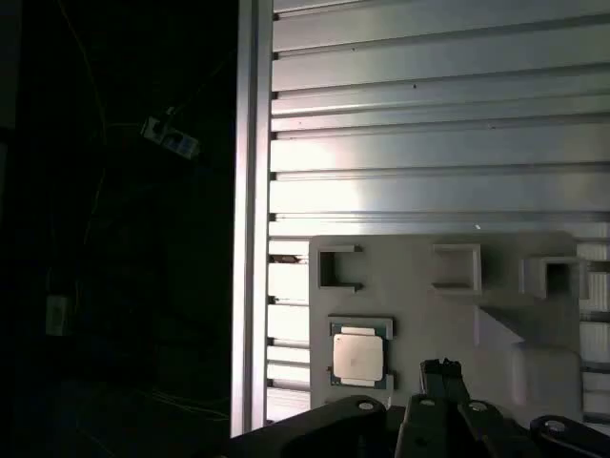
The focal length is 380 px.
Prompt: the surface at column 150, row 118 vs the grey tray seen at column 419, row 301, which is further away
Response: surface at column 150, row 118

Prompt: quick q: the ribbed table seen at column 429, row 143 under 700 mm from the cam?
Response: yes

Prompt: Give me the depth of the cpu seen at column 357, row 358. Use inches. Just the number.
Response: 12.6

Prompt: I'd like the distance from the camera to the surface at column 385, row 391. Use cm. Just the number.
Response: 31.4

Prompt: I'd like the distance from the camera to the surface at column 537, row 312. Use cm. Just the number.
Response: 29.5

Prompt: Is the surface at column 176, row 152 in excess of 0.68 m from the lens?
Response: yes

